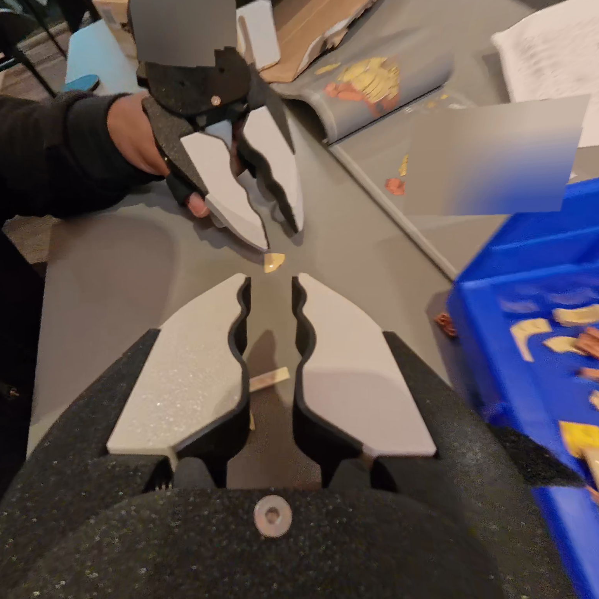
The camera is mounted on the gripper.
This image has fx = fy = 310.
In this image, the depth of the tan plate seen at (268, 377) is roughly 21.0 centimetres.
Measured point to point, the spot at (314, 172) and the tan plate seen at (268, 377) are 19.7 centimetres apart.
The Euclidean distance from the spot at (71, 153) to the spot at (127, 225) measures 7.8 centimetres.
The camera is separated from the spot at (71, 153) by 27.4 centimetres.
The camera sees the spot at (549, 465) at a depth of 10.2 centimetres.
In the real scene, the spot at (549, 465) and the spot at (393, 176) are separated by 23.2 centimetres, point to point.
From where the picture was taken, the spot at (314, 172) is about 29.9 centimetres away.
